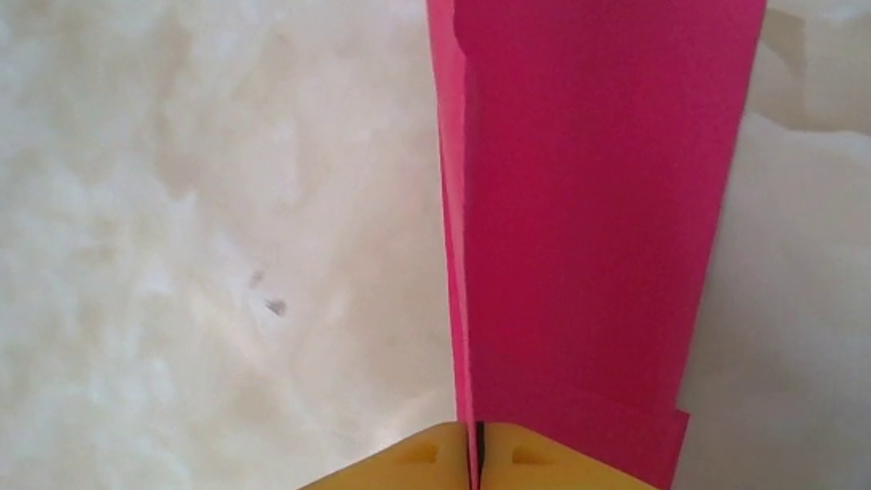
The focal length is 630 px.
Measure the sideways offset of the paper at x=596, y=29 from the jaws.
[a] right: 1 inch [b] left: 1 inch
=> a
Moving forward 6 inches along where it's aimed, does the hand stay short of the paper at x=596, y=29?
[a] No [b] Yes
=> a
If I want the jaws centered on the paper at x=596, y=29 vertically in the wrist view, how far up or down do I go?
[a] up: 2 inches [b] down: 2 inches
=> a
